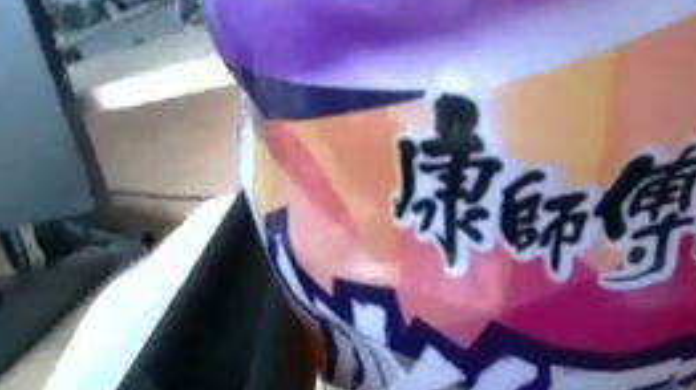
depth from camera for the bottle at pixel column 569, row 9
around 5.7 centimeters
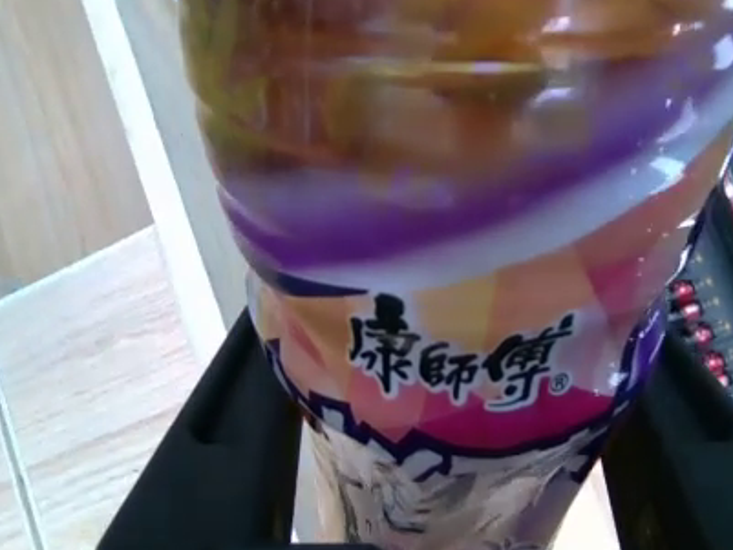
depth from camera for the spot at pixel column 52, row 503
around 32.3 centimeters
